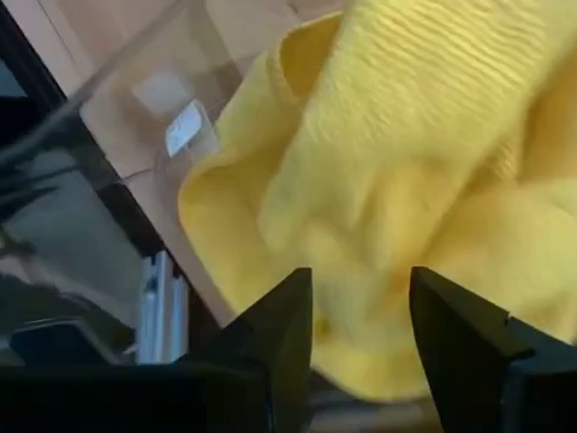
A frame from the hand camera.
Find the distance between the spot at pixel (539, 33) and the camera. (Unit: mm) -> 86
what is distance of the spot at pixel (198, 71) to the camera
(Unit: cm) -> 18.7
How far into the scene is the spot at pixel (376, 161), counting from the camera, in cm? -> 10.0
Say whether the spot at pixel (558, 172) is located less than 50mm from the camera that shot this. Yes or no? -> no
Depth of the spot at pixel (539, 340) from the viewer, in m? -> 0.061
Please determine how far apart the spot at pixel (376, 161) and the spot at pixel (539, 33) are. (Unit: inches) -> 1.9
